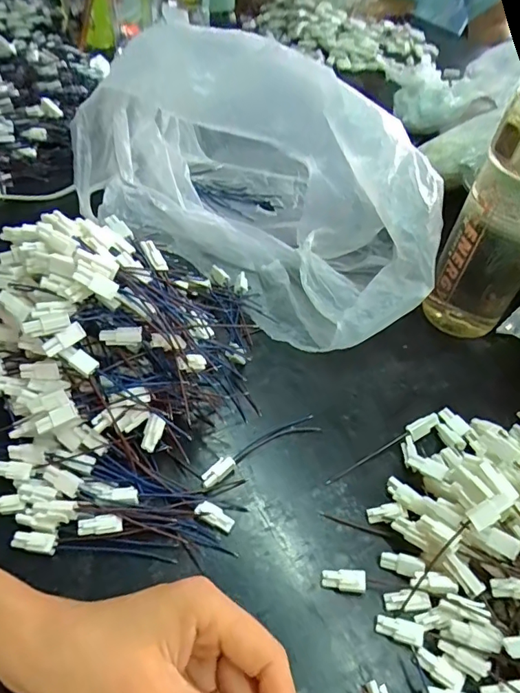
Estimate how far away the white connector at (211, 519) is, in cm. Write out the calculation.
Edge pixels: (196, 506), (232, 527)
Physical size ≈ 2.6 cm
Size in pixels = √((232 − 196)² + (527 − 506)²) = 42 px
Focal length ≈ 490 px
Distance from the camera = focal length × physical size / size in pixels = 490 × 2.6 / 42 = 30.3 cm
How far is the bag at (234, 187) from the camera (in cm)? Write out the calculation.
Edge pixels: (106, 76), (433, 288)
Physical size ≈ 35.2 cm
Size in pixels = √((433 − 106)² + (288 − 76)²) = 390 px
Distance from the camera = focal length × physical size / size in pixels = 490 × 35.2 / 390 = 44.2 cm
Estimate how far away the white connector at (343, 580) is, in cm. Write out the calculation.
Edge pixels: (321, 580), (366, 583)
Physical size ≈ 2.6 cm
Size in pixels = √((366 − 321)² + (583 − 580)²) = 45 px
Distance from the camera = focal length × physical size / size in pixels = 490 × 2.6 / 45 = 28.3 cm
